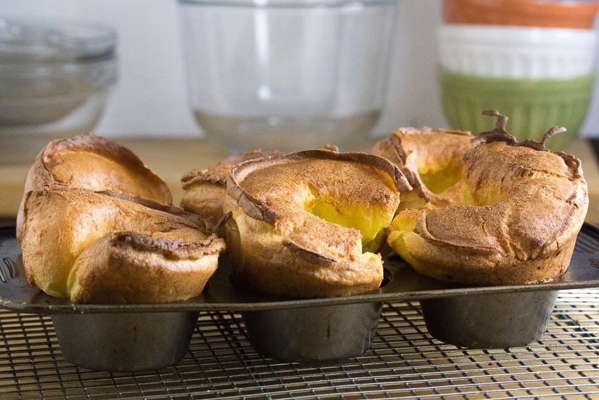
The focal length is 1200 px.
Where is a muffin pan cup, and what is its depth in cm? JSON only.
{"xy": [125, 340], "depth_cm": 57.1}
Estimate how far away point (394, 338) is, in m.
0.64
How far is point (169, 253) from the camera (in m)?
0.55
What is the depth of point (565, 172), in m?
0.63
